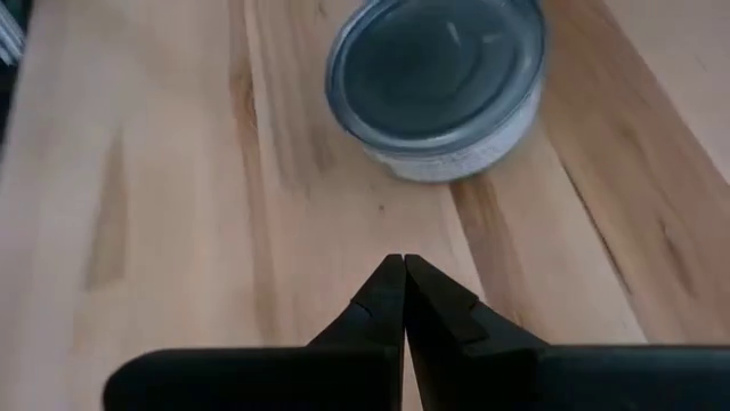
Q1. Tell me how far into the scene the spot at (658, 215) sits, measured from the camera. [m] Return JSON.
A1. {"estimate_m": 0.129}

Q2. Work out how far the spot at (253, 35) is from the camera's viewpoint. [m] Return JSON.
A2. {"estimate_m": 0.236}

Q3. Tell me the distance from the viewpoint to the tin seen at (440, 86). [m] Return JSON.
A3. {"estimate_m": 0.137}

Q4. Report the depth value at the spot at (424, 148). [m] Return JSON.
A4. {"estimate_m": 0.134}

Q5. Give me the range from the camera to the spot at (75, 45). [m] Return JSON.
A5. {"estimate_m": 0.316}

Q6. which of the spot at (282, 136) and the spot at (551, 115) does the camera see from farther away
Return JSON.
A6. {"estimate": "spot at (282, 136)"}

